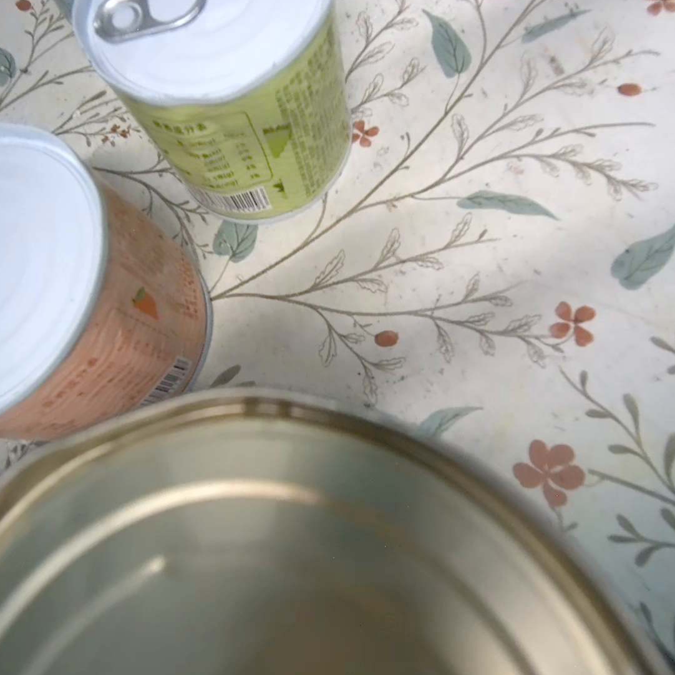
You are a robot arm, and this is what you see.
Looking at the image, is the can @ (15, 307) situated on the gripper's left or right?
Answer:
Left
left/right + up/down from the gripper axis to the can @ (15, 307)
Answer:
7.4 cm to the left, 4.7 cm up
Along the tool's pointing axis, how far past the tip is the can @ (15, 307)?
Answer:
3.0 cm
